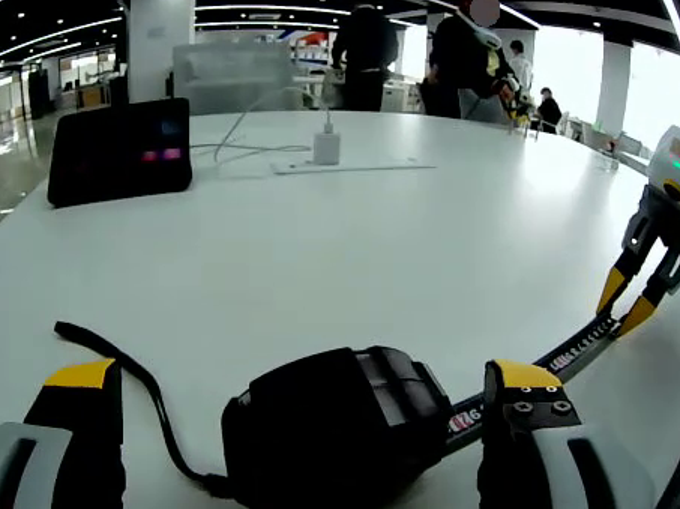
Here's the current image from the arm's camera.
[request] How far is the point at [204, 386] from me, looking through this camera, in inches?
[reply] The point at [204, 386] sits about 6.6 inches away.
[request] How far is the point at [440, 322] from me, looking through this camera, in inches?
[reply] The point at [440, 322] sits about 9.4 inches away.
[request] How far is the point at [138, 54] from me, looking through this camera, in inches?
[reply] The point at [138, 54] sits about 125.1 inches away.
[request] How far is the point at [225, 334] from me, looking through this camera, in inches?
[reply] The point at [225, 334] sits about 8.1 inches away.
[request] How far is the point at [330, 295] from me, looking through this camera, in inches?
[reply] The point at [330, 295] sits about 10.1 inches away.
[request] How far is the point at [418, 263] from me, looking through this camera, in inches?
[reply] The point at [418, 263] sits about 11.9 inches away.
